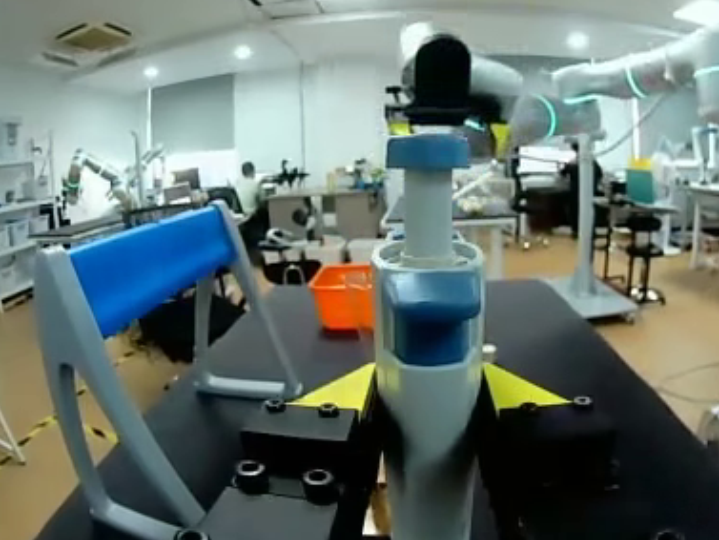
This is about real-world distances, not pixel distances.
d(the spot at pixel x=670, y=512, the spot at pixel x=227, y=176)	6.10 m
the spot at pixel x=462, y=203 camera distance	2.10 m
viewer distance to the spot at pixel x=677, y=279	2.69 m
closer: the spot at pixel x=695, y=268 or the spot at pixel x=655, y=86	The spot at pixel x=655, y=86
the spot at pixel x=670, y=512 depth	0.24 m
measured depth of the spot at pixel x=227, y=176	5.69 m
the spot at pixel x=174, y=128 camera distance	5.65 m
